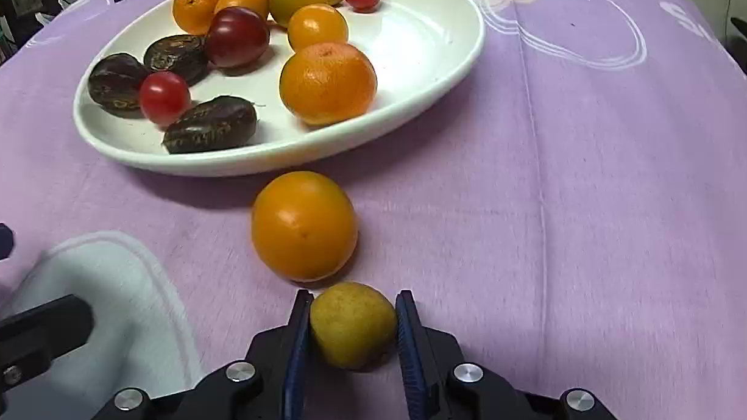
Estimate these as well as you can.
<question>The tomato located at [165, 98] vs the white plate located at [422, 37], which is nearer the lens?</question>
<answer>tomato</answer>
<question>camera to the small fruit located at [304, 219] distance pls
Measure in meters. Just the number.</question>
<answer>0.116</answer>
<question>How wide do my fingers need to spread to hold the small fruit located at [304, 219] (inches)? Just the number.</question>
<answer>1.4</answer>
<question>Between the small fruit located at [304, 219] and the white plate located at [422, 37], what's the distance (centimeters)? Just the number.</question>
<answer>15.9</answer>
